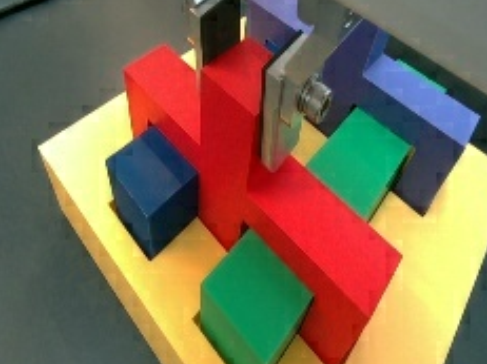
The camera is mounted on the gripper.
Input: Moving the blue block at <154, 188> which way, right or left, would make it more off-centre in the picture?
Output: left
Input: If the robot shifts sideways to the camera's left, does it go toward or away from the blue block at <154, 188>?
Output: toward
